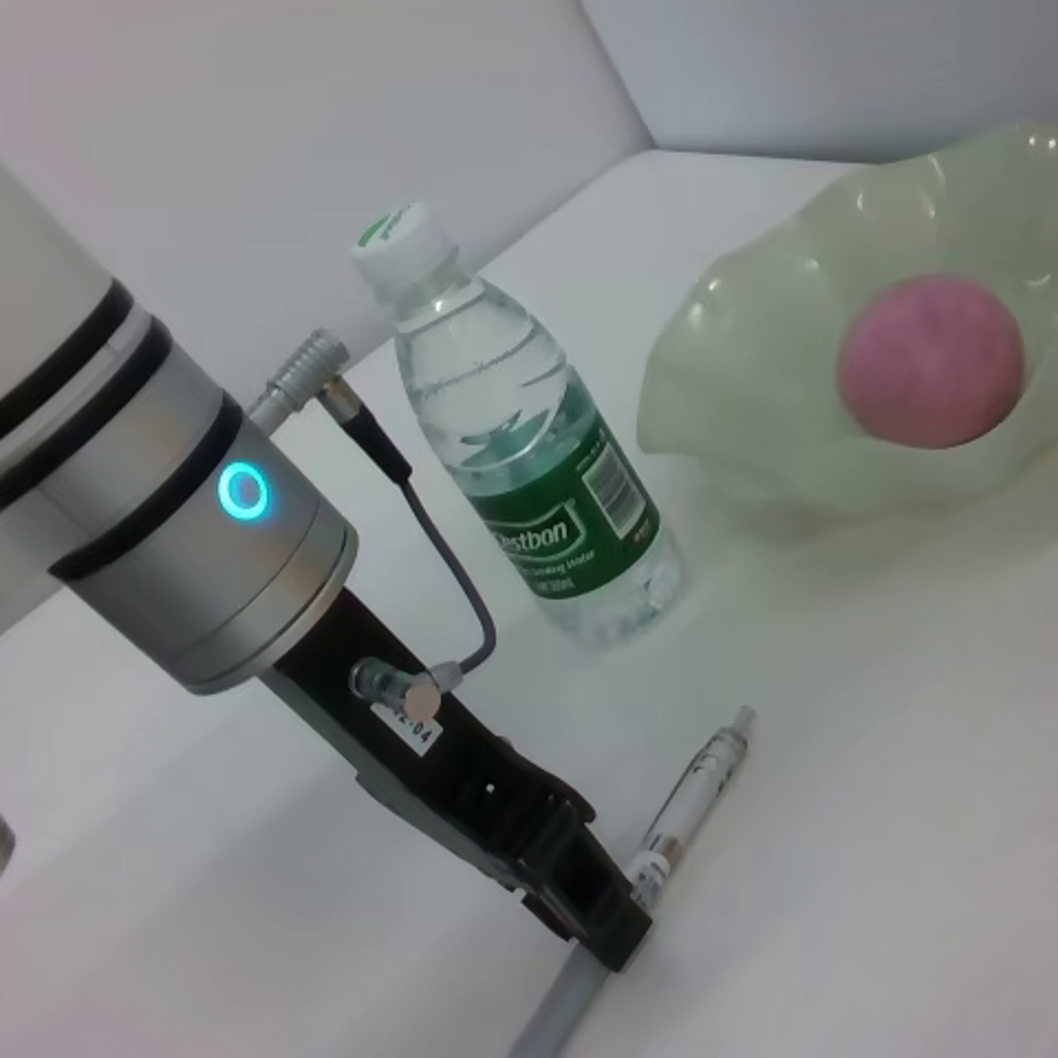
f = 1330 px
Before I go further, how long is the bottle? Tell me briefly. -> Best guess, 18.0 centimeters.
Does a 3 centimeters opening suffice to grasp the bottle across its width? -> No
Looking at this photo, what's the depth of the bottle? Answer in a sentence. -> Its depth is about 46.4 centimeters.
